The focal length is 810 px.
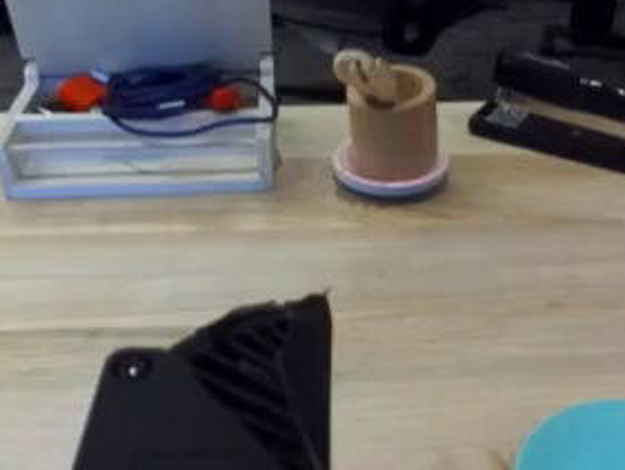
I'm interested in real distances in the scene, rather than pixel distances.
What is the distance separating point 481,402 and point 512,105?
29.7cm

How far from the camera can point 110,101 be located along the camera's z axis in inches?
23.78

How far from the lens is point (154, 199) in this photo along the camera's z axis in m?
0.55

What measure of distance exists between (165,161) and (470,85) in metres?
2.14

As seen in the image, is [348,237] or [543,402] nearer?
[543,402]

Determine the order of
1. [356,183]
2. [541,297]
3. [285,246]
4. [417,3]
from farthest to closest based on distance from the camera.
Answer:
[417,3] > [356,183] > [285,246] > [541,297]

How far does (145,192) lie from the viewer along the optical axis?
558mm

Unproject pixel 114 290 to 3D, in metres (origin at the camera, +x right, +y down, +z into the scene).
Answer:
(-0.115, 0.033, 0.474)

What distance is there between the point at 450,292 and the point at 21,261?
260 mm

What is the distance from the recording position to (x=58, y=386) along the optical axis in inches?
16.13

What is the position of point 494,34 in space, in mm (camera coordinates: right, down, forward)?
(655, -716, 2908)

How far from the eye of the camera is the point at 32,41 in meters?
0.63

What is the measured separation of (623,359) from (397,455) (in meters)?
0.14

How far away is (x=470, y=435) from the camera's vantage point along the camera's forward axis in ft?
1.23

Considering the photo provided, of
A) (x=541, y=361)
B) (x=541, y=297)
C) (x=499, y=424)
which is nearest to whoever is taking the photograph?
(x=499, y=424)

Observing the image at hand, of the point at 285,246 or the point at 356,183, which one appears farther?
the point at 356,183

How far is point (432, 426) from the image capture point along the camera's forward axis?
0.38 m

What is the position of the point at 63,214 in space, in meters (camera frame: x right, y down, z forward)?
(-0.164, -0.013, 0.540)

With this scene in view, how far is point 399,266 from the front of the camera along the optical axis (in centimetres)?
48.5

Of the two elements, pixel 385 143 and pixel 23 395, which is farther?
pixel 385 143

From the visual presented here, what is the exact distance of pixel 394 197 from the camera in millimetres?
546

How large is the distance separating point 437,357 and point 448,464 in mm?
70

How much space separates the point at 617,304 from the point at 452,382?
117 mm
